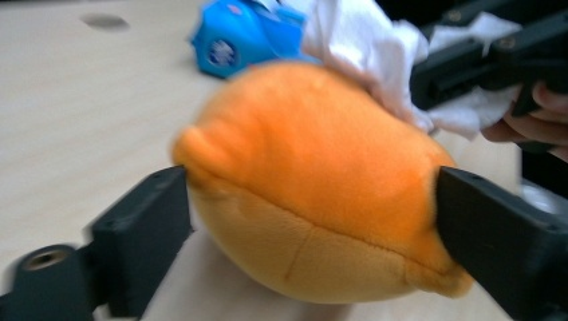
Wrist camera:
Prompt: How wide must the gripper open to fit around the orange plush toy at 315,194 in m? Just the number.
Response: 0.103

Prompt: What's the z-distance of the white wipe at 367,46 from the camera in m? Just the number.
Response: 0.105

